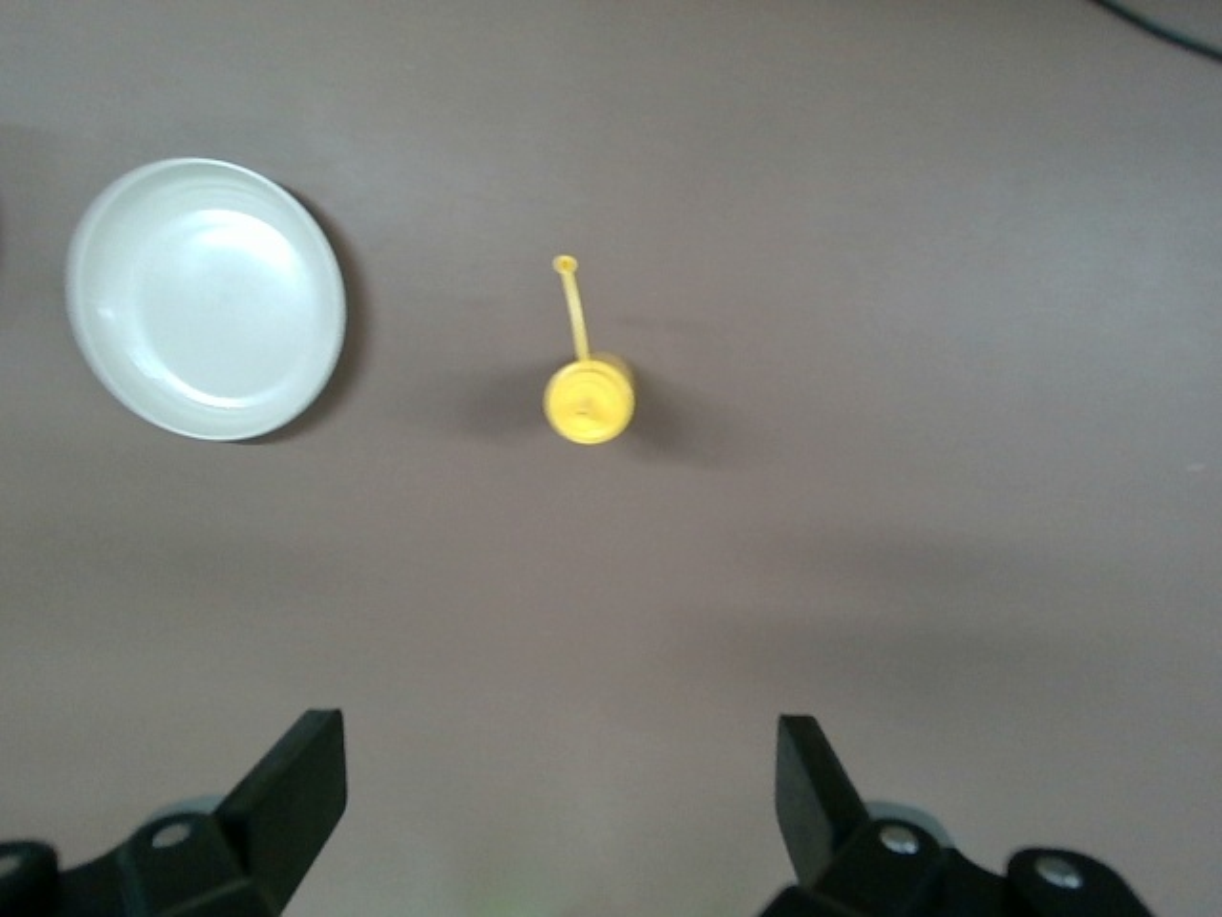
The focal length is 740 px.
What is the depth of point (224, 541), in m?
0.586
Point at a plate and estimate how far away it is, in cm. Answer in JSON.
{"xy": [205, 285], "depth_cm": 54.6}
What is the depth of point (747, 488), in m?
0.560
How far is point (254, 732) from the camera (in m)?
0.615
